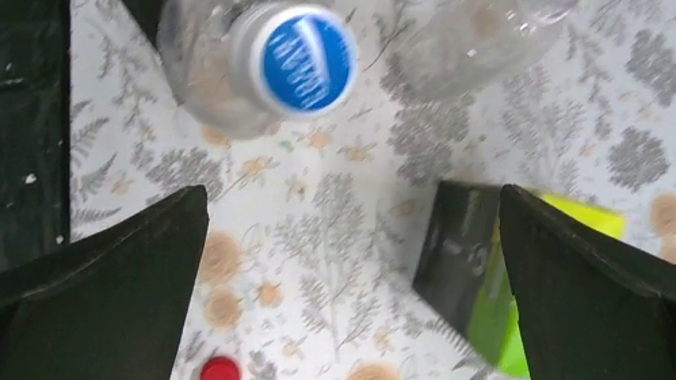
(1) From the camera's own point of view, is the green Gillette box at x=459, y=278 toward its left or right?
Solution: right
(2) Scanning this photo from top to bottom, which do you reach first, the small blue cap at x=309, y=54 or the red cap at x=218, y=375?
Solution: the small blue cap
(3) Is it false that the green Gillette box at x=459, y=278 sits left of the photo's centre?
Solution: yes
